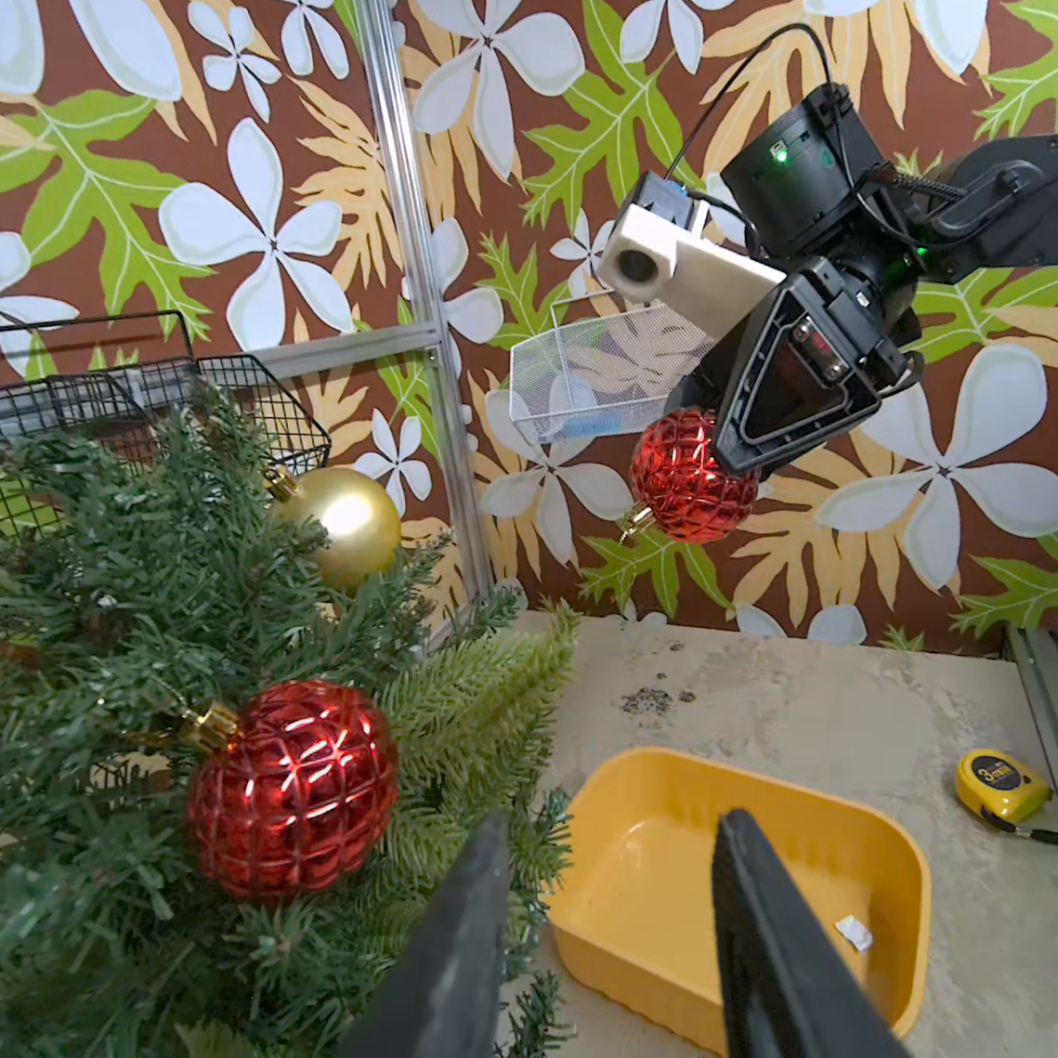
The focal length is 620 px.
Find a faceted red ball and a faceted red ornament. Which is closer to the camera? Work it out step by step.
Faceted red ball: pixel (694, 494), depth ~ 25.0 cm
Faceted red ornament: pixel (292, 796), depth ~ 16.1 cm
Comparison: 16.1 < 25.0
Closer to the camera: faceted red ornament
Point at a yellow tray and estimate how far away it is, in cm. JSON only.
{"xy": [632, 912], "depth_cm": 45.7}
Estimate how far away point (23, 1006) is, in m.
0.207
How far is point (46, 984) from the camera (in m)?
0.213
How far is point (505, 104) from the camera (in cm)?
76.4
